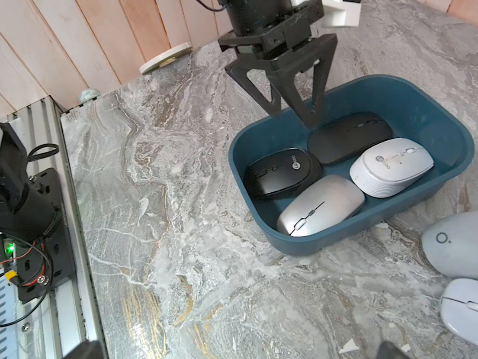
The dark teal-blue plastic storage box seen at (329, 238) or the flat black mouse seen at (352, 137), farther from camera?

The flat black mouse

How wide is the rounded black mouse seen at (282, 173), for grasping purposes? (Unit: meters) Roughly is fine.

0.06 m

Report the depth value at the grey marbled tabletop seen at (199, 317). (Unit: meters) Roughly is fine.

0.32 m

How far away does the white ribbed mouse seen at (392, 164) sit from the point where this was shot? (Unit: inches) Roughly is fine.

13 in

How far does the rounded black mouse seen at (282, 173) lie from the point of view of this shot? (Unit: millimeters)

366 mm

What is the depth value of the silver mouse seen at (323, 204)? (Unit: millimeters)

334 mm

